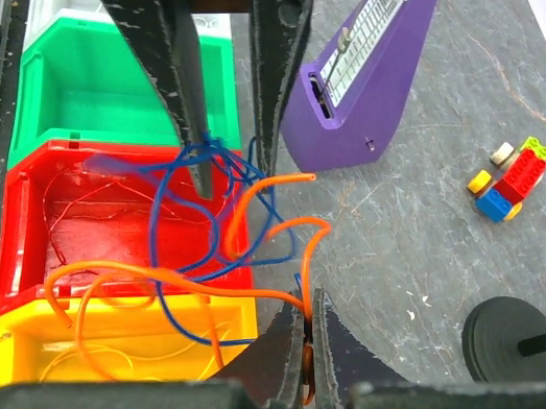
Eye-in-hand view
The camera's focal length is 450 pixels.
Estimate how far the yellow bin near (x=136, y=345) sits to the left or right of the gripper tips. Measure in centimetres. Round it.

Around 14 centimetres left.

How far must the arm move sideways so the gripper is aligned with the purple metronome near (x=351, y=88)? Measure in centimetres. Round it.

It comes to 4 centimetres right.

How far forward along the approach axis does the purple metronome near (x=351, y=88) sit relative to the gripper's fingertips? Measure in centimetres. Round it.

29 centimetres or so.

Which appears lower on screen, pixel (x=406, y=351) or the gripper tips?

Pixel (x=406, y=351) is lower in the photo.

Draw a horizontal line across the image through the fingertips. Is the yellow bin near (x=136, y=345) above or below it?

In the image, the yellow bin near (x=136, y=345) is below the fingertips.

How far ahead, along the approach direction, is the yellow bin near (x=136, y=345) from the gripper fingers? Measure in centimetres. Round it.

Around 9 centimetres forward.

